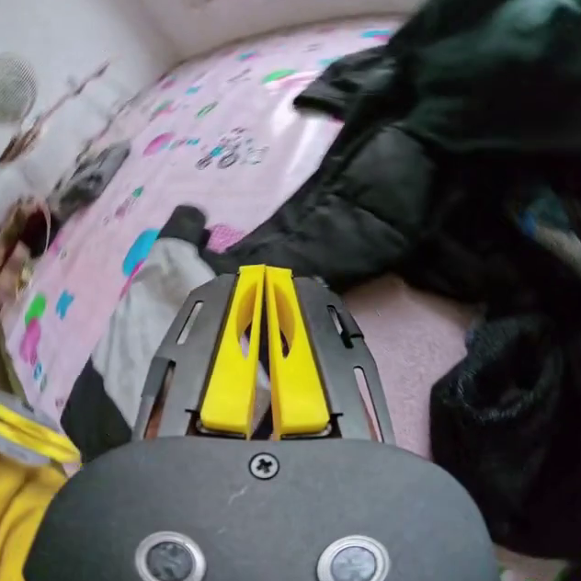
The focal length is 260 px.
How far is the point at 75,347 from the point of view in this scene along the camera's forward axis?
37.4cm

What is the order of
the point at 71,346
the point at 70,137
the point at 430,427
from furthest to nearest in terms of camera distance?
the point at 70,137 → the point at 71,346 → the point at 430,427

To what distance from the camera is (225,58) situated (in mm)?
975

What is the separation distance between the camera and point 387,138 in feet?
0.928

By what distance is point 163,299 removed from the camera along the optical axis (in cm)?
28.4

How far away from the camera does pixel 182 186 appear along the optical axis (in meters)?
0.488

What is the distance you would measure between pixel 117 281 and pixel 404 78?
603 millimetres

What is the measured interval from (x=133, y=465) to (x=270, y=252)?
295 mm

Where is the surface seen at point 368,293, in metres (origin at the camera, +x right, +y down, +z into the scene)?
(0.088, 0.004, 0.287)

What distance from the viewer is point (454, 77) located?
0.676 ft

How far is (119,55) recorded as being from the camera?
0.933 meters

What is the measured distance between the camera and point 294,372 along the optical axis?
73 mm

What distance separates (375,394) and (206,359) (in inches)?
1.99

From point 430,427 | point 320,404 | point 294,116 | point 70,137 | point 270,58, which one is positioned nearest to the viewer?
point 320,404

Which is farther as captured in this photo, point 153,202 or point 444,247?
point 153,202

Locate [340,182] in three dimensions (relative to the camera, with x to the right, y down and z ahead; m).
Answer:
(0.067, -0.137, 0.310)

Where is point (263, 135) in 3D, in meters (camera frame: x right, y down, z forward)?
(-0.052, -0.333, 0.489)

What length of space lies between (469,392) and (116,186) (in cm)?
88.4

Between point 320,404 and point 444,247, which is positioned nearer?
point 320,404

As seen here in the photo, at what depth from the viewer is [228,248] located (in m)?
0.358

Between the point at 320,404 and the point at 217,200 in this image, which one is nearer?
the point at 320,404

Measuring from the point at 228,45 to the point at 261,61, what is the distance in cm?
81.4

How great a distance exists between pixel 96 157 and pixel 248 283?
1.004m
